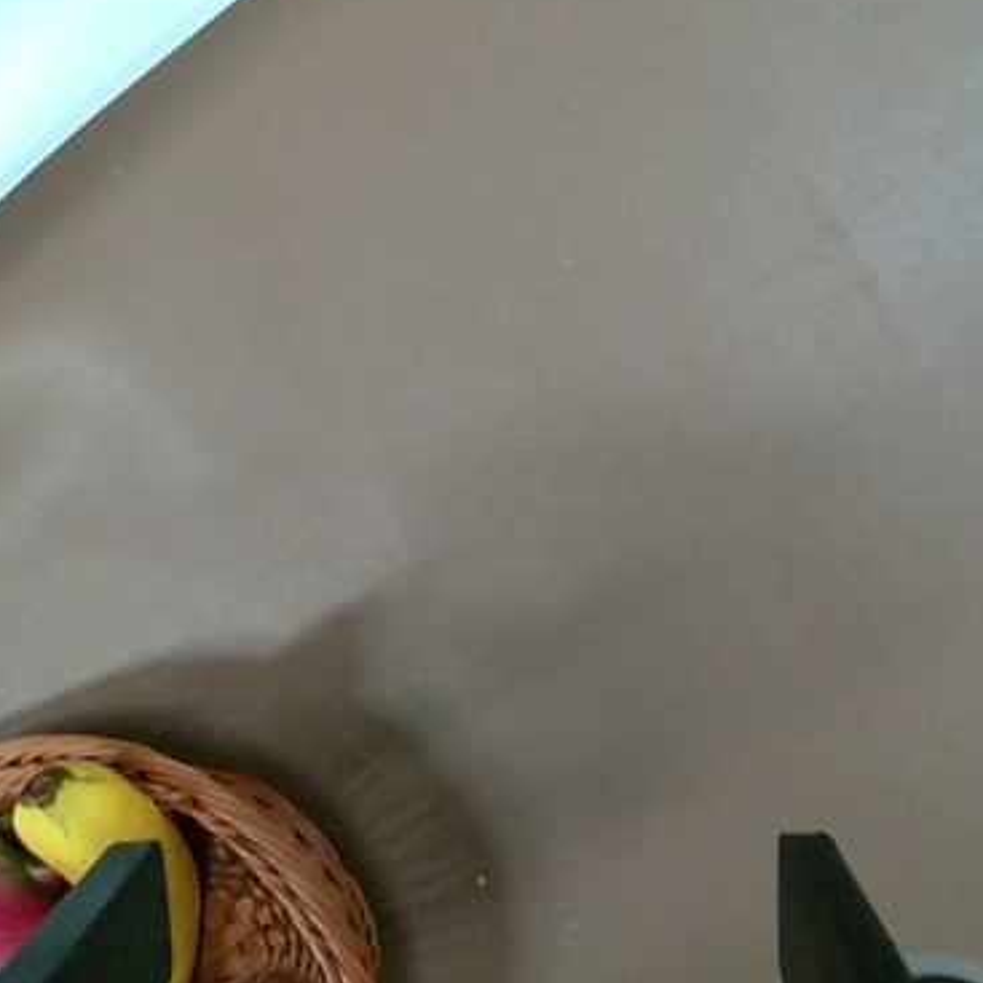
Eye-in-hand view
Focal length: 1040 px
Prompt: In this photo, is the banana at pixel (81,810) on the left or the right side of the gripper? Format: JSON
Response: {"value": "left"}

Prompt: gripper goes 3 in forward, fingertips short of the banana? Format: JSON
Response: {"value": true}

